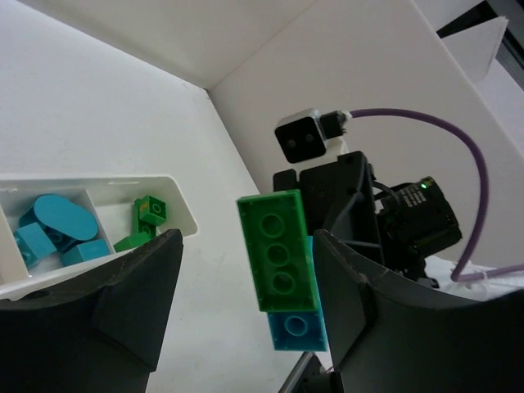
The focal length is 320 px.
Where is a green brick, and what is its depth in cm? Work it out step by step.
Position in the image: (272, 217)
Edges: (268, 194), (287, 311)
Size in the image = sqrt((287 - 268)^2 + (311 - 194)^2) = 119 px
Physical size: about 6.4 cm
Depth = focal length * physical size / size in the image = 320 * 6.4 / 119 = 17.2 cm
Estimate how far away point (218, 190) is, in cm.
67.4
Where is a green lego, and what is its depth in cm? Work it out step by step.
Position in the image: (153, 209)
Edges: (139, 205), (166, 216)
Size in the image = sqrt((166 - 139)^2 + (216 - 205)^2) = 29 px
Physical size: about 3.8 cm
Depth = focal length * physical size / size in the image = 320 * 3.8 / 29 = 41.9 cm
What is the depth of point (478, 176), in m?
0.70
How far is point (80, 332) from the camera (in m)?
0.07
